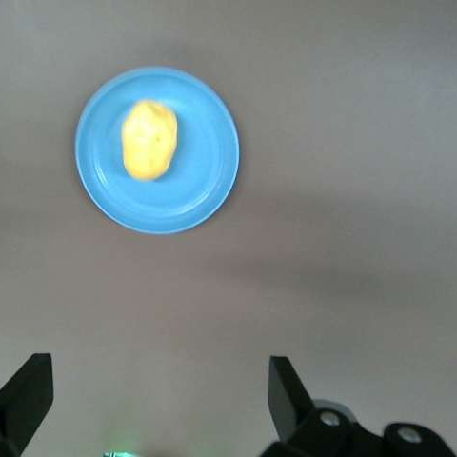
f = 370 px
Question: Is a potato visible?
Answer: Yes.

Question: Tell me the distance between the camera and the plate near <204, 175>. I need it in cm. Roughly is fine.
Answer: The plate near <204, 175> has a depth from the camera of 48 centimeters.

